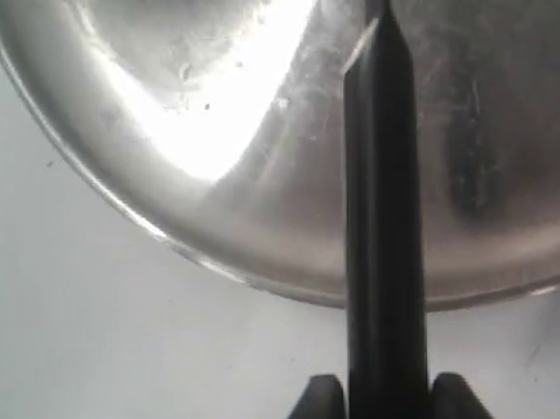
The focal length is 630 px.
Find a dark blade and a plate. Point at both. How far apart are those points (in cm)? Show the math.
Dark blade: at (382, 191), depth: about 11.2 cm
Plate: at (158, 230), depth: about 19.3 cm
Offset across the image: about 6.7 cm
Depth offset = 19.3 - 11.2 = 8.1 cm
Distance = sqrt(offset across the image^2 + depth offset^2) = sqrt(6.7^2 + 8.1^2) = 10.5 cm
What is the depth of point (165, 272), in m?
0.212
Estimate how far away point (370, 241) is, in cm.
11.1
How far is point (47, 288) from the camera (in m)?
0.224
